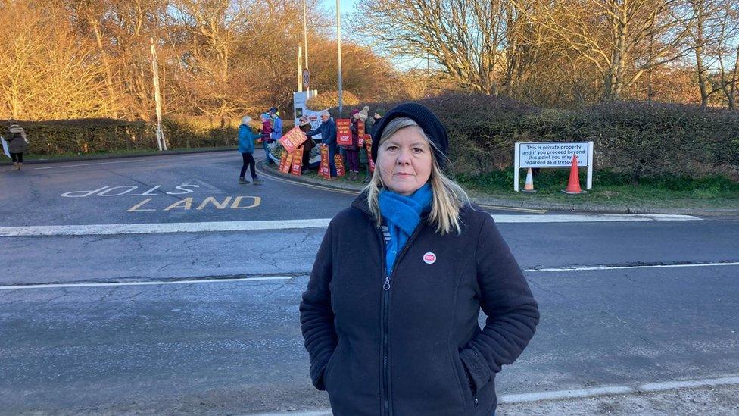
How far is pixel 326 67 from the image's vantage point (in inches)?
1603

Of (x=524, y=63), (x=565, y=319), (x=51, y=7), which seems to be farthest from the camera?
(x=51, y=7)

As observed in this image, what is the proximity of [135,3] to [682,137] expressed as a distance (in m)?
30.7

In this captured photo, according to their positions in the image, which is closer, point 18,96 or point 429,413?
point 429,413

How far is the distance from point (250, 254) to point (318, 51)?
35278mm

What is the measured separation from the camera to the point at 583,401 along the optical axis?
11.6ft

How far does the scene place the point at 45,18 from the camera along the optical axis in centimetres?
2611

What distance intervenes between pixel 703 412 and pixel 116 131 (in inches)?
1122

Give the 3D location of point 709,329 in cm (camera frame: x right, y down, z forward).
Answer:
(305, 109, 488)

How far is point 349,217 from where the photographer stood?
2.03 m

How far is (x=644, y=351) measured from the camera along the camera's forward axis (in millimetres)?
4418

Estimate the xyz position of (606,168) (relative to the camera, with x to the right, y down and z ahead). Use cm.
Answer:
(602, -100, 1376)

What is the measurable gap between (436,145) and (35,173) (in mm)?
19672

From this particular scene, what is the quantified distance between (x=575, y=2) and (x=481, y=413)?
20076 millimetres

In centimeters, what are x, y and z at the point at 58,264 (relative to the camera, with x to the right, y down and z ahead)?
(-419, 76, 732)

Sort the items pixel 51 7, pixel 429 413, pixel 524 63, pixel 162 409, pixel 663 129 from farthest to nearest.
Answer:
pixel 51 7, pixel 524 63, pixel 663 129, pixel 162 409, pixel 429 413

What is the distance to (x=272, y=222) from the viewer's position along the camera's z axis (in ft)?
32.3

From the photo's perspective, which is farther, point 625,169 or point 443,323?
point 625,169

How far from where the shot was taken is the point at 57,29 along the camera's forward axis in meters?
26.7

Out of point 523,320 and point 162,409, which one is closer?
point 523,320

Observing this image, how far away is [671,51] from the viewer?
1900cm

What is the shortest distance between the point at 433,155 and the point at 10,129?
2104 cm

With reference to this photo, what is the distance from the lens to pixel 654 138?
42.1 ft
